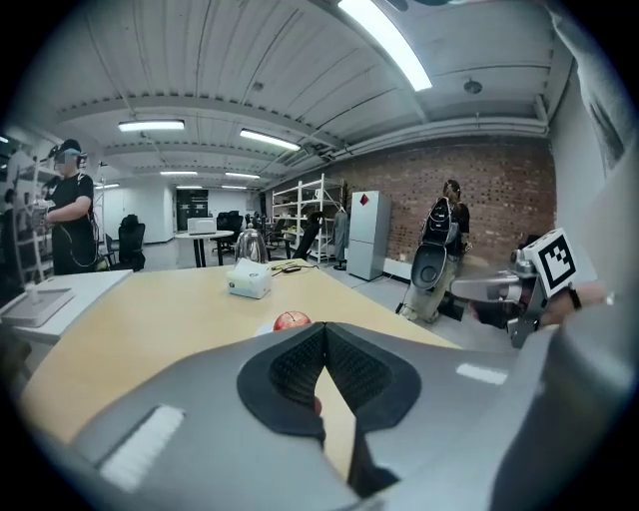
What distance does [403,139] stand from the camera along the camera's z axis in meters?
2.01

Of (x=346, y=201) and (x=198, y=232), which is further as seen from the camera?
(x=346, y=201)

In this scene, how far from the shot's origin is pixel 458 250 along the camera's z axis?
1.15 m

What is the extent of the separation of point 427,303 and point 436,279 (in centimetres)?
39.4

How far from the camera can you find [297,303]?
46.4 cm

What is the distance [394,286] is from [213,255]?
4.25 metres

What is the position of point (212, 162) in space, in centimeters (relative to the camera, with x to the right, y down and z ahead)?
(-348.9, -286.0, 376.5)

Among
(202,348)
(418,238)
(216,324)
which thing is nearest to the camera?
(202,348)

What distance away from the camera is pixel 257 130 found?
2.50 metres

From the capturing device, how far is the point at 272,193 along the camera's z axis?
499.8 centimetres

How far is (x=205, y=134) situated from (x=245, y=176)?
2.26 metres

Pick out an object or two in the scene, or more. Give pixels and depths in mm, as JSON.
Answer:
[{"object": "apple", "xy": [291, 320], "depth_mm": 267}]

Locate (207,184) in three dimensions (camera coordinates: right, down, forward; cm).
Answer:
(-413.2, -244.5, 441.1)

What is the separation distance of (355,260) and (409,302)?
1.30 m

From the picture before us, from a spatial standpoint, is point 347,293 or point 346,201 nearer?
point 347,293

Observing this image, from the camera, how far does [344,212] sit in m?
2.87

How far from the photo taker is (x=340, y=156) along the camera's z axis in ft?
10.15

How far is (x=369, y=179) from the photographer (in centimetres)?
289.4
